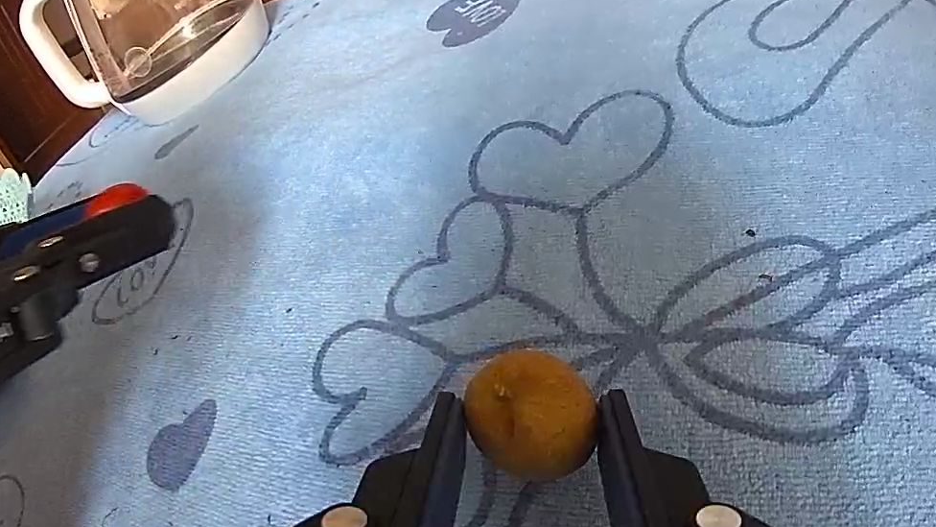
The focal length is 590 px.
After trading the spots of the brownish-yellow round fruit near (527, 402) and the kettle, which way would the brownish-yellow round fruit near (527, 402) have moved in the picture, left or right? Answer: left
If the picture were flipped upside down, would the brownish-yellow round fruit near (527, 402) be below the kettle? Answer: no
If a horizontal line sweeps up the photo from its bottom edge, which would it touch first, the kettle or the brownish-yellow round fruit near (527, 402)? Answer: the brownish-yellow round fruit
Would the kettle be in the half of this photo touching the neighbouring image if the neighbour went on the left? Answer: yes
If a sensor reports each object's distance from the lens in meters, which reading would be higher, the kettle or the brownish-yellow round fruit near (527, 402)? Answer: the kettle
